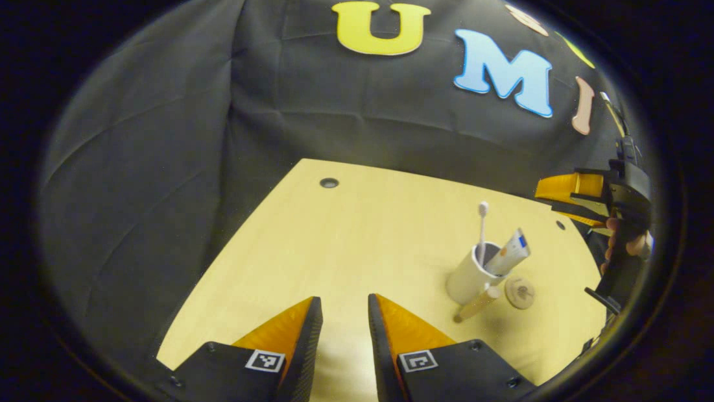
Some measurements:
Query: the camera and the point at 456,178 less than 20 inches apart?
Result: No
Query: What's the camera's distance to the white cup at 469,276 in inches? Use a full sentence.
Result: In camera coordinates, the white cup at 469,276 has a depth of 11.0 inches.
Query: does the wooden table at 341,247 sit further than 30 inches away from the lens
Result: No
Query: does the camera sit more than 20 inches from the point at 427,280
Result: No
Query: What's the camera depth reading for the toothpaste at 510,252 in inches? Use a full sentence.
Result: From the viewpoint of this photo, the toothpaste at 510,252 is 9.0 inches away.
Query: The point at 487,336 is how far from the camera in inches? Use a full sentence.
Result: Along the camera's viewing axis, the point at 487,336 is 9.1 inches out.
